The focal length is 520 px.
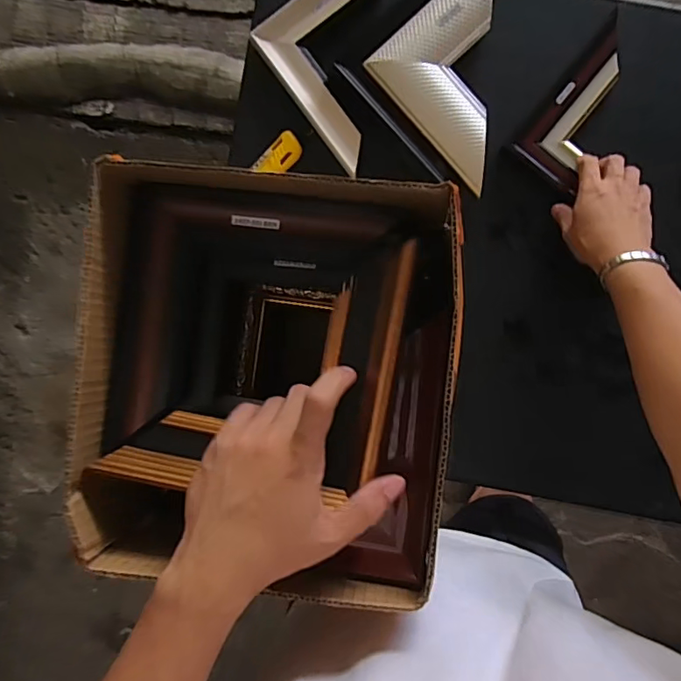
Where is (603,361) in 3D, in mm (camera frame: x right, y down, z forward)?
(309, 24, 583)

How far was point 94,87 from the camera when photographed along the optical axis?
4.560 ft

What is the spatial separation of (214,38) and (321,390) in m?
1.34

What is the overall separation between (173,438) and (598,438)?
0.46m

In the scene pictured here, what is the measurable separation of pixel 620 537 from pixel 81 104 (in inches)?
68.80

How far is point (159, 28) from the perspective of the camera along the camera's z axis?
1.41 meters

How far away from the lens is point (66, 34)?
1423 millimetres

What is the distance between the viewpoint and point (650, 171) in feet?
2.26

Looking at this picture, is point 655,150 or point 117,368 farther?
point 655,150

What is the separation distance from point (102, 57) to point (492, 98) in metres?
1.18

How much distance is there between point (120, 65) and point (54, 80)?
0.569ft

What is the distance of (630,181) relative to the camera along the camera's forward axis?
0.52 metres

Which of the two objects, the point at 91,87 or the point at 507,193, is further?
the point at 91,87

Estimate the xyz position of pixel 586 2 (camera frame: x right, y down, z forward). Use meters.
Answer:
(0.277, -0.378, 0.571)

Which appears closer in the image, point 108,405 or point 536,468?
point 108,405

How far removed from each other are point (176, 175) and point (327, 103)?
31.3 centimetres

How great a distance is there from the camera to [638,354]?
0.41 m

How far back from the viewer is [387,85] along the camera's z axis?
1.977 feet

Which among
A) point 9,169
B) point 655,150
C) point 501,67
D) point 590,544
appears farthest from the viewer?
point 9,169

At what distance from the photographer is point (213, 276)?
42.9 centimetres

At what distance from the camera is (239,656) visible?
0.45 meters

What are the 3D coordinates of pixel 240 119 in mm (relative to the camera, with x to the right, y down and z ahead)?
(-116, -263, 645)

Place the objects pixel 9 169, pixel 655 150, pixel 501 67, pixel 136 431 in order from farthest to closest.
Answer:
pixel 9 169, pixel 655 150, pixel 501 67, pixel 136 431
